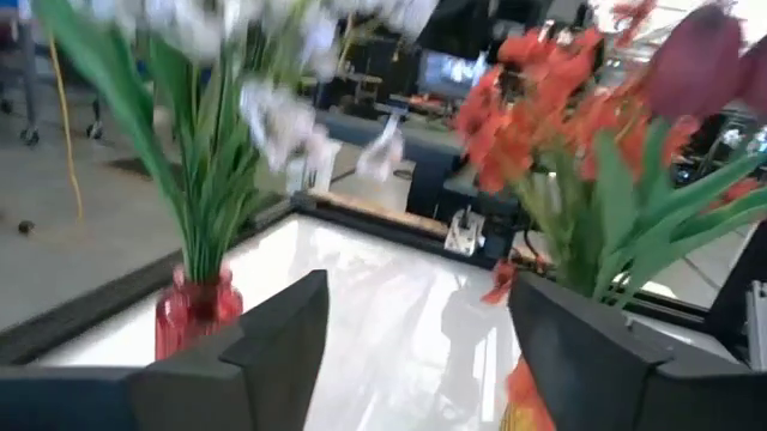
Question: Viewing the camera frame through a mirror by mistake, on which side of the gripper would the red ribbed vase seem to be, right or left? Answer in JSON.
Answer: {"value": "right"}

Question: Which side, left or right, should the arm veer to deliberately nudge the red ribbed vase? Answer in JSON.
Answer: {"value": "left"}

